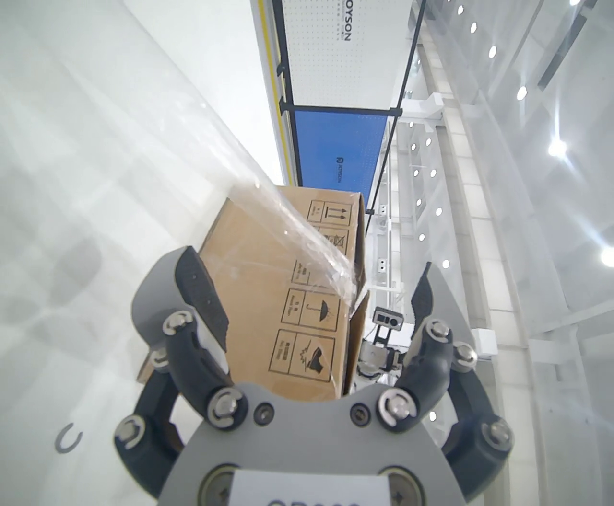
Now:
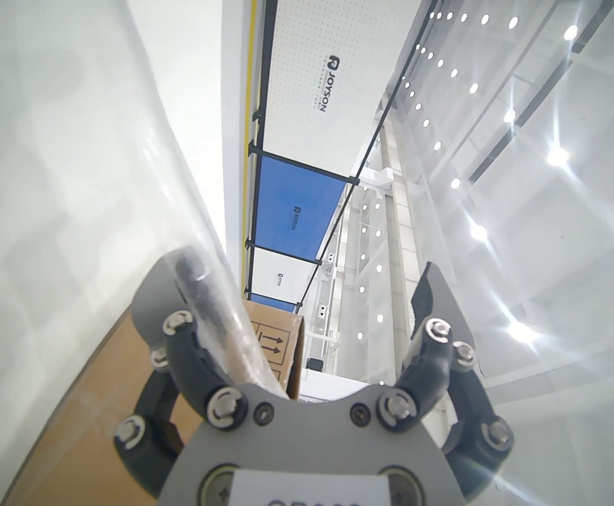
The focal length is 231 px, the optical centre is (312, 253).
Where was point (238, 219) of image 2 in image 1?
[284, 183]
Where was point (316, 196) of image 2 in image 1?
[358, 141]
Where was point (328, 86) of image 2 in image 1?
[348, 10]
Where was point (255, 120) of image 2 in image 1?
[280, 75]
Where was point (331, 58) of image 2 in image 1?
out of view
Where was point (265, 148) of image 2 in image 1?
[295, 102]
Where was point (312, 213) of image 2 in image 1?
[357, 160]
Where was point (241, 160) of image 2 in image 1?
[274, 122]
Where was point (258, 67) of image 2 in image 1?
[271, 15]
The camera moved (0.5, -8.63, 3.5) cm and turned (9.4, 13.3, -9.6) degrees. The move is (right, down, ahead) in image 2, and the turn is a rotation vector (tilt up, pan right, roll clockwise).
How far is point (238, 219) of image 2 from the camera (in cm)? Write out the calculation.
In image 1: (284, 183)
Lens distortion: small
Corrected for the turn = (284, 183) rotated by (-9.4, -13.3, 9.6) degrees = (239, 212)
Shift in y = 212 − 219 = -7 px, too small to triangulate
Estimated depth ≈ 257.7 cm
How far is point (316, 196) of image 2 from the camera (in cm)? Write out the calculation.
In image 1: (358, 141)
Lens distortion: small
Corrected for the turn = (358, 141) rotated by (-9.4, -13.3, 9.6) degrees = (316, 191)
Shift in y = 191 − 196 = -5 px, too small to triangulate
Estimated depth ≈ 252.3 cm
